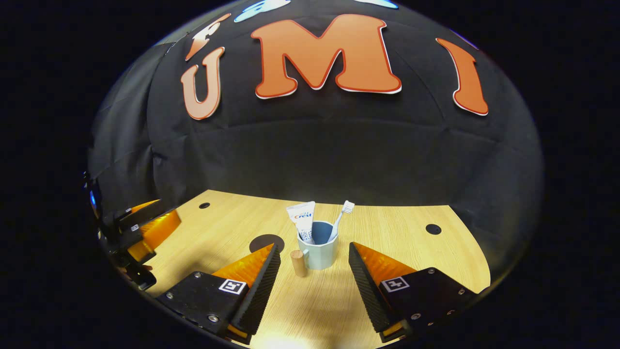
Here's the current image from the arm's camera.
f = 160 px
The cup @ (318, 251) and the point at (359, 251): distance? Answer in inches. 5.3 inches
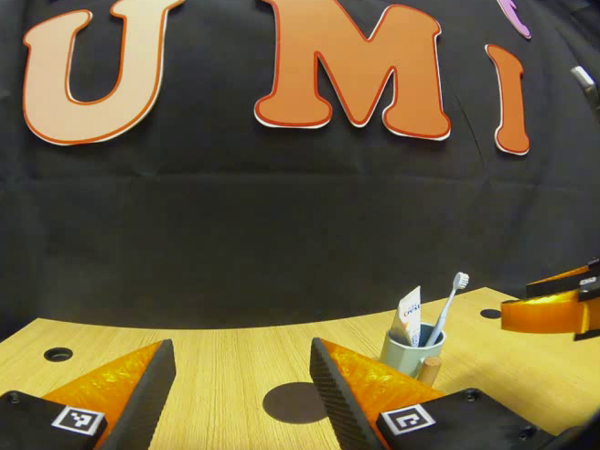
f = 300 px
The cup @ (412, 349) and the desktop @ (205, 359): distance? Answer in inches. 13.8 inches
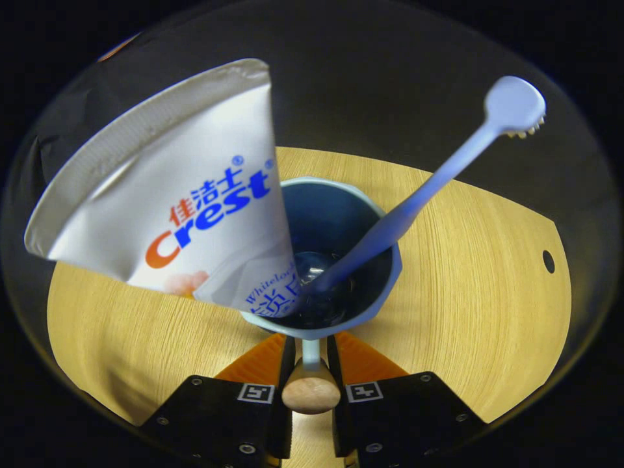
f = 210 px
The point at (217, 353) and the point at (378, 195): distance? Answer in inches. 12.8 inches
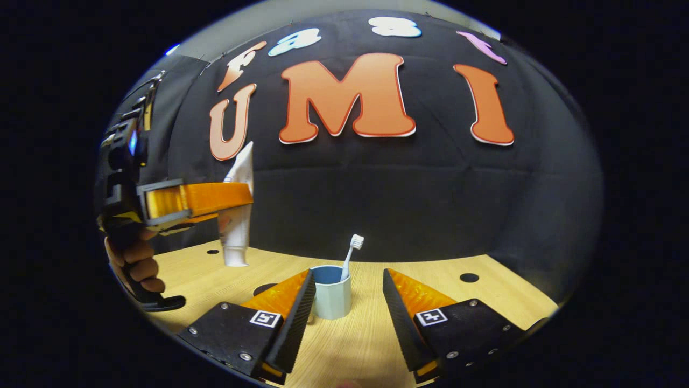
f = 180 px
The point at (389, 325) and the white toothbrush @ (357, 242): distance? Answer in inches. 7.0 inches
